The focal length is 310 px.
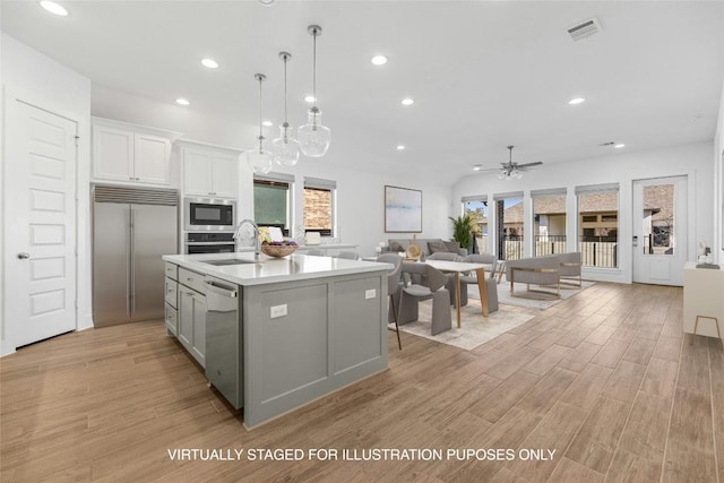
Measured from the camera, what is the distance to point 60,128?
3.42 meters

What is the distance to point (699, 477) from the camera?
1.46 m

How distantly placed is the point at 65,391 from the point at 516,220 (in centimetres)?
958

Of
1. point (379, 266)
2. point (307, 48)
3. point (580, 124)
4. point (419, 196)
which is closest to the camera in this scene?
point (379, 266)

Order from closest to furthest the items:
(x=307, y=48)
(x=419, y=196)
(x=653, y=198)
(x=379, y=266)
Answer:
(x=379, y=266), (x=307, y=48), (x=653, y=198), (x=419, y=196)

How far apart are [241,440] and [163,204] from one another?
3598mm

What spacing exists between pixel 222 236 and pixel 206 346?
280 cm

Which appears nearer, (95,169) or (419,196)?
(95,169)

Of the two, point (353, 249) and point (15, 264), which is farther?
point (353, 249)

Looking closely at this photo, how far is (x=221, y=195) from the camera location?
475 cm

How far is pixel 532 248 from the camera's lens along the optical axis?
8.63 metres

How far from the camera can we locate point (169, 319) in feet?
11.0

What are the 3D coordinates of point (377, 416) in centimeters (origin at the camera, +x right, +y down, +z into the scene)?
(9, 109, 195)

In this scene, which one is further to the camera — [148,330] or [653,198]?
[653,198]

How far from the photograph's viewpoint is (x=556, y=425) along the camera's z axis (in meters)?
1.86

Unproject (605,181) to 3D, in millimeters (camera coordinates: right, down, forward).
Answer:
(5717, -1406, 7367)

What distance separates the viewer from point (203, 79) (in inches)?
145

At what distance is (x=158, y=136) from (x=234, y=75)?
5.17ft

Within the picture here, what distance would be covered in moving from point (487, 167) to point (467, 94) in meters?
4.96

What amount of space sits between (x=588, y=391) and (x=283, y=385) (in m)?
2.14

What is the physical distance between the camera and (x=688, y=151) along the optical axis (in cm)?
637

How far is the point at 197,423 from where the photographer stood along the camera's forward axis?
6.20 ft

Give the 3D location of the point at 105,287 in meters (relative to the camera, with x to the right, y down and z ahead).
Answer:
(-3.13, 0.57, 3.84)
